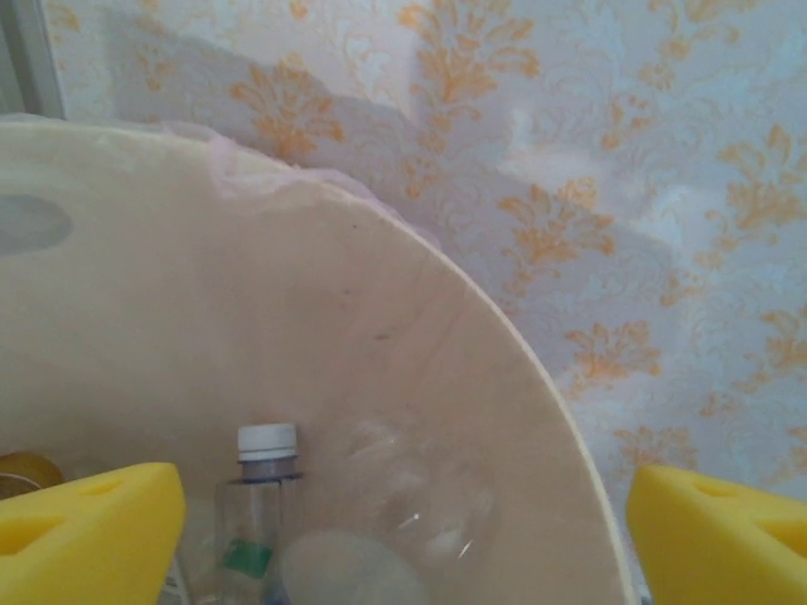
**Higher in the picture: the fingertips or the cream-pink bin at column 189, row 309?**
The cream-pink bin at column 189, row 309 is higher in the picture.

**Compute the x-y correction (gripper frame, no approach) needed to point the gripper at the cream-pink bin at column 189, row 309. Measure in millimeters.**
Shift 98 millimeters left and 29 millimeters down.

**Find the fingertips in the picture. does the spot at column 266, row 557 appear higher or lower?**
In the picture, the spot at column 266, row 557 appears lower than the fingertips.

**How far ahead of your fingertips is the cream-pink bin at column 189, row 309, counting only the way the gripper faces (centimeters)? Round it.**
About 13 centimeters, forward only.

